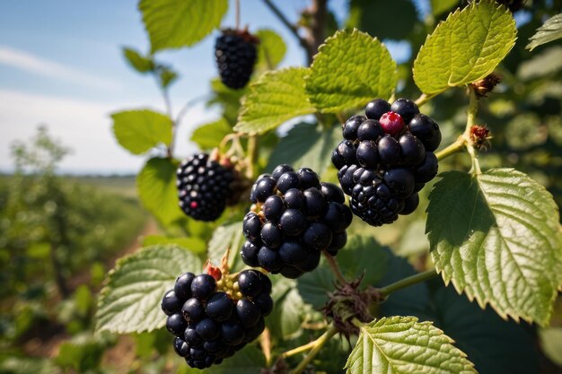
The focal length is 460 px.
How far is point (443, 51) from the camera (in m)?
0.094
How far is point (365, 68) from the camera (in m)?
0.105
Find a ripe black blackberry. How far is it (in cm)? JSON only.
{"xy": [386, 160], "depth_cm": 8.6}
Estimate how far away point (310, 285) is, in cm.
13.8
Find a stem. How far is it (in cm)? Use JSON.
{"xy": [468, 131], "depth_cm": 9.5}
